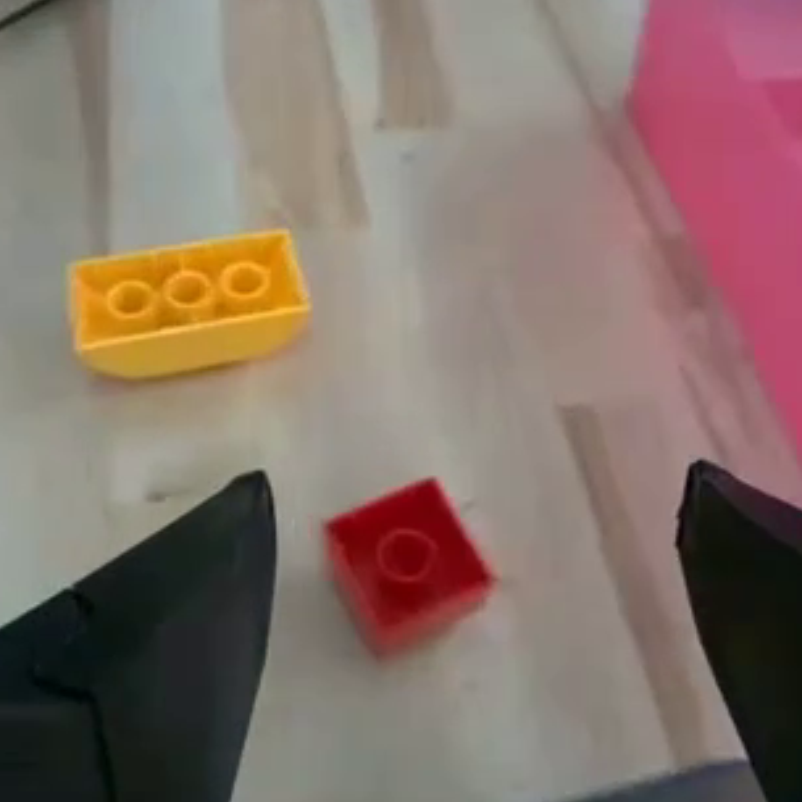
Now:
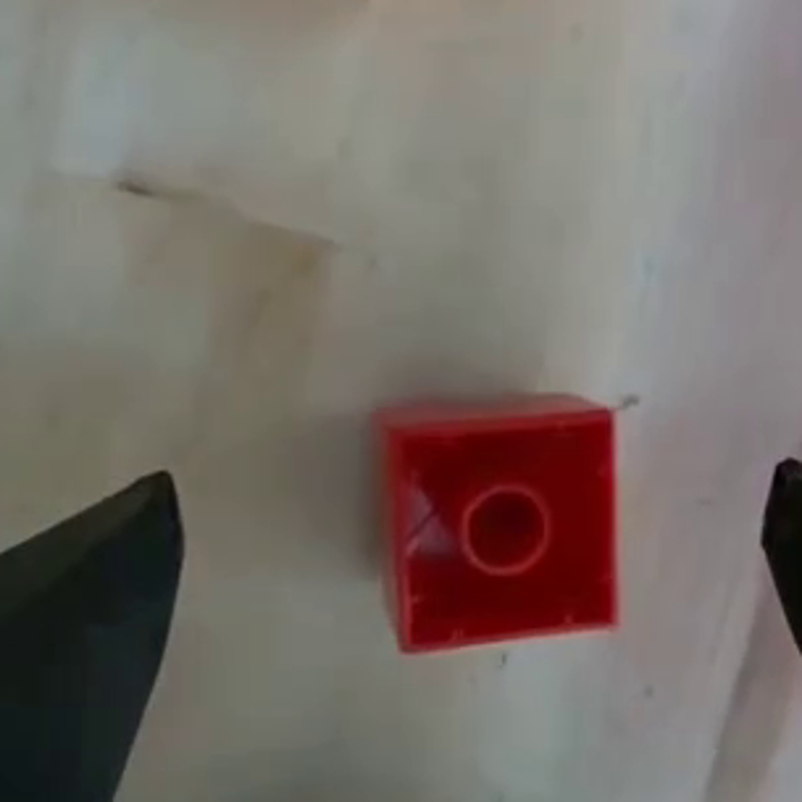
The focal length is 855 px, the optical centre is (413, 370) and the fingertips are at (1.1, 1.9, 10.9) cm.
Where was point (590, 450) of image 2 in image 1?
[432, 496]
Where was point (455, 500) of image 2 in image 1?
[369, 548]
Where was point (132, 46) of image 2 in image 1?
[139, 438]
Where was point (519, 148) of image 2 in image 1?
[343, 403]
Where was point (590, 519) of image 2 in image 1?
[451, 531]
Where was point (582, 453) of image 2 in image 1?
[429, 500]
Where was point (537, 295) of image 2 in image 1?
[387, 466]
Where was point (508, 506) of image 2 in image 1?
[402, 543]
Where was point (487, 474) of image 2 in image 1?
[382, 529]
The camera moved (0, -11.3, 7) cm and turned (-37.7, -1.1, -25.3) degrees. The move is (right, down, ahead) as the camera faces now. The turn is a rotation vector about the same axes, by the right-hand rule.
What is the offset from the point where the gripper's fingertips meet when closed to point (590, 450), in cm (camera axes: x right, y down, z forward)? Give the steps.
Match in image 1: (432, 496)
Lens distortion: small
Without the rotation = (432, 496) rotated by (37.7, 1.1, 25.3) degrees = (527, -89)
Disparity in y = -89 - 450 = -539 px
Pixels from centre = -89 - 370 = -459 px
Depth = (focal length × move down - pixels from centre × move ahead) / disparity = (855 × (-11.3) - (-459) × 7) / (-539) = (-9661.5 - (-3213)) / (-539) = -6448.5 / (-539) = 12.0 cm
Right of the camera = (x - centre x) × depth / focal length = (590 - 413) × 12.0 / 855 = 2.5 cm
Down from the camera = (y - centre y) × depth / focal length = (450 - 370) × 12.0 / 855 = 1.1 cm
From the fingertips = (right, down, depth) - fingertips = (2.5, 1.1, 12.0) - (1.1, 1.9, 10.9) = (1.4, -0.8, 1.1) cm
Is that point where the fingertips would close? maybe
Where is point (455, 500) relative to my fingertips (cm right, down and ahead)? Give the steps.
Match in image 1: (369, 548)
Lens distortion: small
Without the rotation = (369, 548) rotated by (37.7, 1.1, 25.3) degrees = (438, -63)
Disparity in y = -63 - 500 = -563 px
Pixels from centre = -63 - 370 = -433 px
Depth = (focal length × move down - pixels from centre × move ahead) / disparity = (855 × (-11.3) - (-433) × 7) / (-563) = (-9661.5 - (-3031)) / (-563) = -6630.5 / (-563) = 11.8 cm
Right of the camera = (x - centre x) × depth / focal length = (455 - 413) × 11.8 / 855 = 0.6 cm
Down from the camera = (y - centre y) × depth / focal length = (500 - 370) × 11.8 / 855 = 1.8 cm
From the fingertips = (right, down, depth) - fingertips = (0.6, 1.8, 11.8) - (1.1, 1.9, 10.9) = (-0.5, -0.1, 0.9) cm
Is that point where the fingertips would close? maybe
